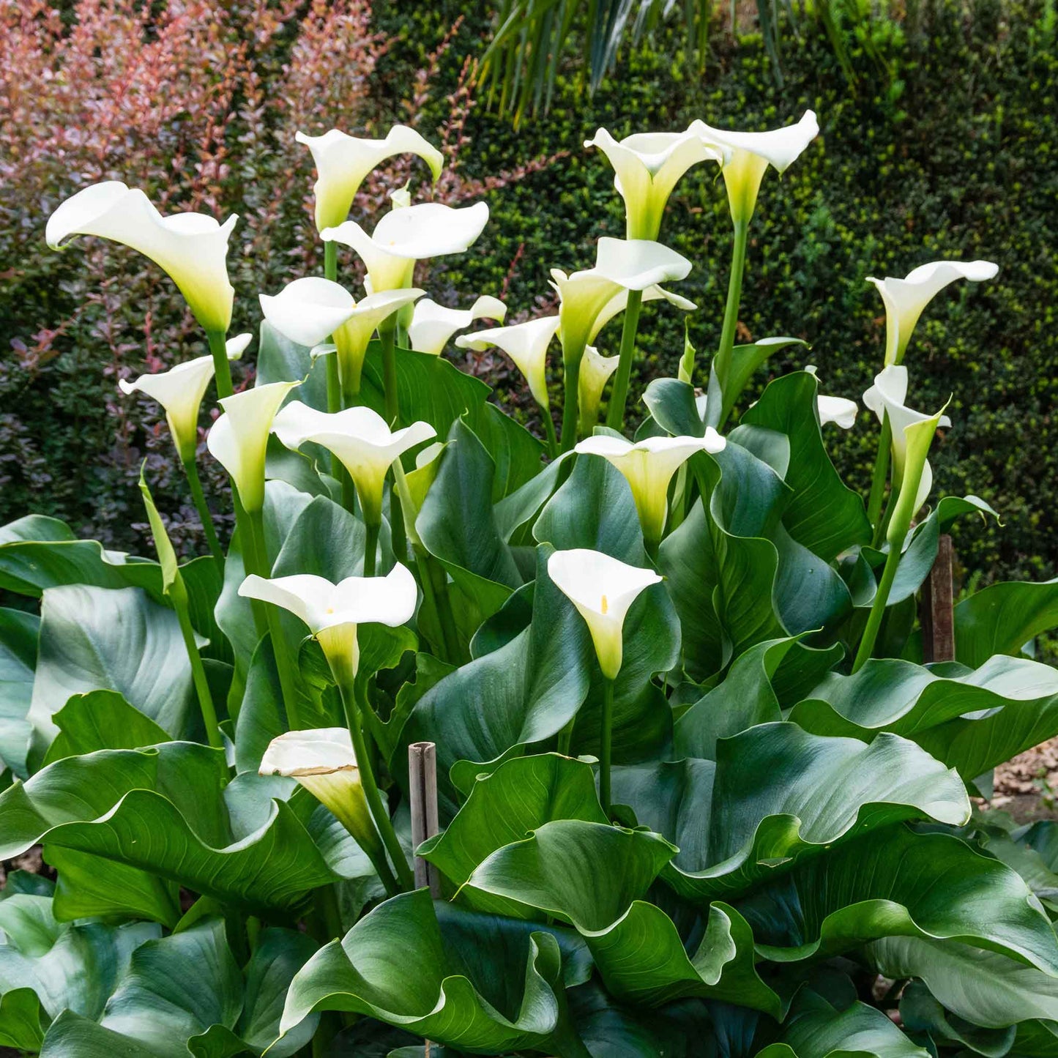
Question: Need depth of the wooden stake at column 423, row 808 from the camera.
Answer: 4.2 feet.

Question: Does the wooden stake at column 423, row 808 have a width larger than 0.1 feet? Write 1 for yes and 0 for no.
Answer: 0

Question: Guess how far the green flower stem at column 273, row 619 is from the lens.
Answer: 4.6 feet.

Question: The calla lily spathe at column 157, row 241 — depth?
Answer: 4.4 feet.

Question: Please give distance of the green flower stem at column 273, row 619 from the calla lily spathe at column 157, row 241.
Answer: 1.1 feet.

